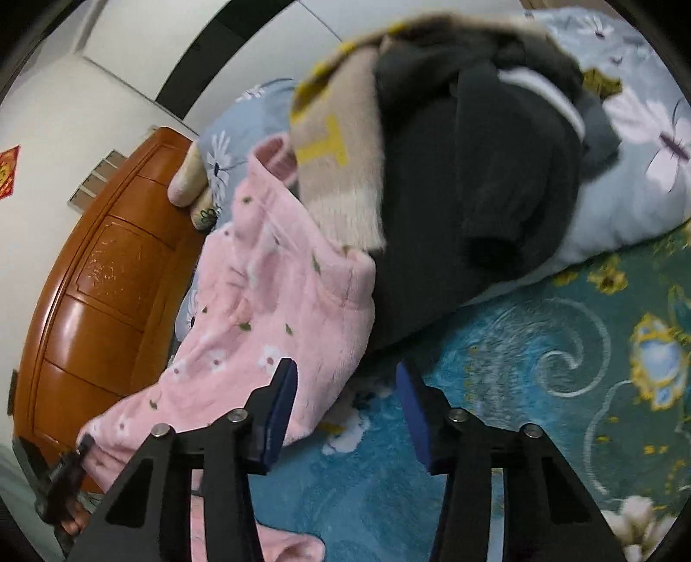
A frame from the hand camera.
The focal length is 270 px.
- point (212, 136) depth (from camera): 65 cm
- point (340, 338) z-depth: 19 cm
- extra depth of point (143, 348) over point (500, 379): 56 cm
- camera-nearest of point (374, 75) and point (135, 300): point (374, 75)
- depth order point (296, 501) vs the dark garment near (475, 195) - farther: point (296, 501)
